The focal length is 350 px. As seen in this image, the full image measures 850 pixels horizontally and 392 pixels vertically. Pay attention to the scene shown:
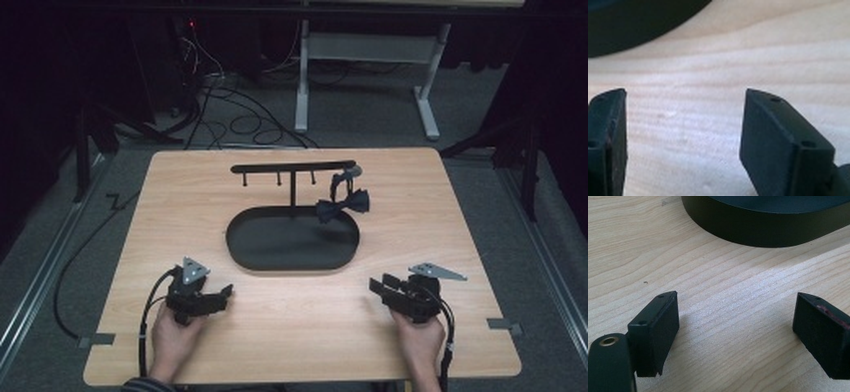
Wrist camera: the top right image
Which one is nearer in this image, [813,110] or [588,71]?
[813,110]

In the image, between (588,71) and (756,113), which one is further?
(588,71)

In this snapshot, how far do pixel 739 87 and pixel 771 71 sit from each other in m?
0.014

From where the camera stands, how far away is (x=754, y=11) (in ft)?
0.555

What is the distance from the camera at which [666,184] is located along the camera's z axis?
128 millimetres

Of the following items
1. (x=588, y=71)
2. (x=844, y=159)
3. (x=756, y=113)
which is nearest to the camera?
(x=756, y=113)

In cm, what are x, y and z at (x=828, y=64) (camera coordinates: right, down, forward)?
(4.1, -1.3, 14.5)

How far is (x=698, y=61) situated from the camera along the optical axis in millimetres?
159

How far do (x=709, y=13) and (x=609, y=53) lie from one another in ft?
0.177

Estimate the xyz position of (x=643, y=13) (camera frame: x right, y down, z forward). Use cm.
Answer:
(-3.5, -3.9, 15.8)

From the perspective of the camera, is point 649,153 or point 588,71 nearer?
point 649,153

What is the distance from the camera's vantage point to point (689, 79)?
0.154m

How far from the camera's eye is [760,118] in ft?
0.300

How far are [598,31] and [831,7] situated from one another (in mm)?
105

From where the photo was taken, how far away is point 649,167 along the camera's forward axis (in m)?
0.133

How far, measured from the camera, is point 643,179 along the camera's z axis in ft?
0.429

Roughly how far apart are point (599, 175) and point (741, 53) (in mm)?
100

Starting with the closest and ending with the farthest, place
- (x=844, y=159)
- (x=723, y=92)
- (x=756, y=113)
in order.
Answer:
(x=756, y=113) < (x=844, y=159) < (x=723, y=92)

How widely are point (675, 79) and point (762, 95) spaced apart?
0.065 m

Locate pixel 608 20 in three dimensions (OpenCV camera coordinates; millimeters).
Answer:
(-51, -36, 155)

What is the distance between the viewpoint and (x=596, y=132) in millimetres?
75

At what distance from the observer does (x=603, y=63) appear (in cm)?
17.2

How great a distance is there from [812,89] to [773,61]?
20 millimetres
